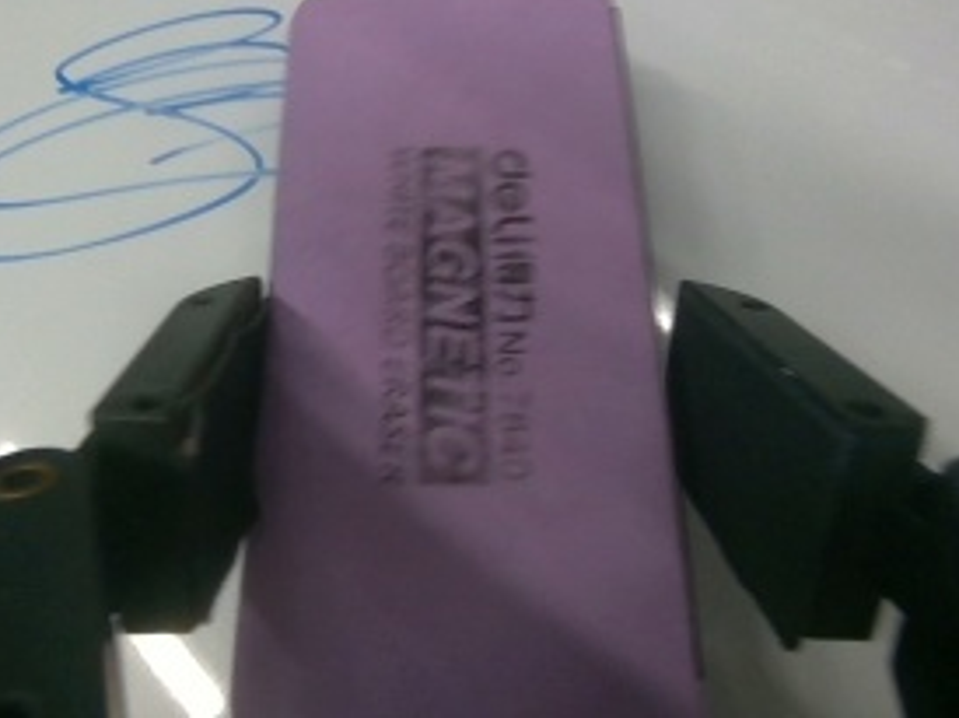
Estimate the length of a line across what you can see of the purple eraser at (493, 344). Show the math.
True size ≈ 4.5 cm
Edge pixels: (271, 344), (656, 344)
Size in pixels = 656 − 271 = 385 px
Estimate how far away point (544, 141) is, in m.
0.097
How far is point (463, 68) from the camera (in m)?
0.103
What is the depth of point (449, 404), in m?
0.087
